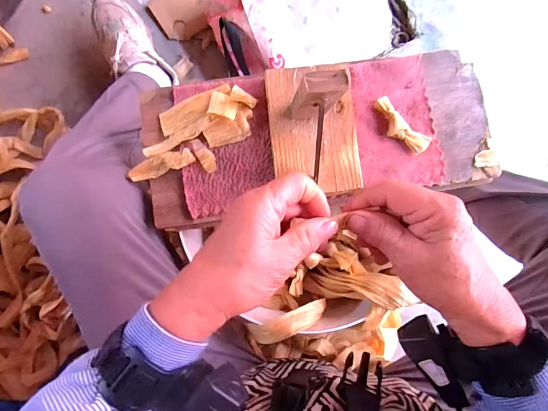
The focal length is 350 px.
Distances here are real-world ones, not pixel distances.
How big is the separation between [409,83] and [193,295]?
12.88 inches

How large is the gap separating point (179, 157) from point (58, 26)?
1.875 feet

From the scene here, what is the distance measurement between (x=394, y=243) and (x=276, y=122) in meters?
0.18

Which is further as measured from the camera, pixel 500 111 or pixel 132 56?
pixel 500 111

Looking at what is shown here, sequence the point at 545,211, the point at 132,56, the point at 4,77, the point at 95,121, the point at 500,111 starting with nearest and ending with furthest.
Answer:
1. the point at 545,211
2. the point at 95,121
3. the point at 132,56
4. the point at 4,77
5. the point at 500,111

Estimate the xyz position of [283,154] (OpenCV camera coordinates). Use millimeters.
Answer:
(10, -53, 366)

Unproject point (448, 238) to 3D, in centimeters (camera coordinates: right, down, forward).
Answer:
(11.7, 2.2, 23.3)

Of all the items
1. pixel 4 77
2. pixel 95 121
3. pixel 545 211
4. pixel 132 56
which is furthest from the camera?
pixel 4 77

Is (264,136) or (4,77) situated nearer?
(264,136)

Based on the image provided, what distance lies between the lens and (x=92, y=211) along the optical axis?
327 millimetres

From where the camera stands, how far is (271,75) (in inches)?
14.66

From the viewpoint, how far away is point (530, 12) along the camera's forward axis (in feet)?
2.18

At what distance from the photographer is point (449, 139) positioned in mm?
392

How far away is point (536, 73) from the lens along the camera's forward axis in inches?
27.14

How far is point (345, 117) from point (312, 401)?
28.0cm

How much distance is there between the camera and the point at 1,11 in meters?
0.67

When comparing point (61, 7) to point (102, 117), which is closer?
point (102, 117)

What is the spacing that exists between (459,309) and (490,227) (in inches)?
12.10

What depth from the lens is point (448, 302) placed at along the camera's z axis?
0.24 metres

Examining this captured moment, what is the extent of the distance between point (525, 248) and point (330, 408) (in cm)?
31.0

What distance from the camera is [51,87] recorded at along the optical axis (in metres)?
0.70

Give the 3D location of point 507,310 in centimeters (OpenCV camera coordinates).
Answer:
(15.9, 7.2, 23.7)

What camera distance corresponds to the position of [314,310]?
404mm
